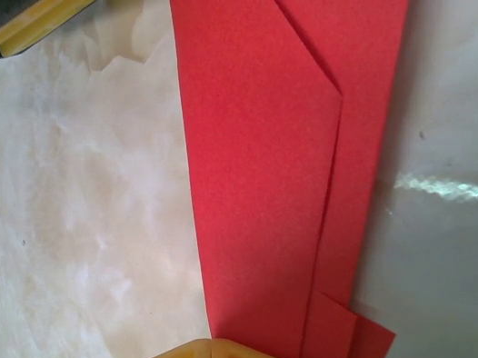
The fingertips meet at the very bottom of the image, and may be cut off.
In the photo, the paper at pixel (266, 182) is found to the right of the gripper.
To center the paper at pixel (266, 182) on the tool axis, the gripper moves 0.012 m to the right and 0.045 m up.
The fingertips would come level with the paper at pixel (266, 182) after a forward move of 0.008 m.
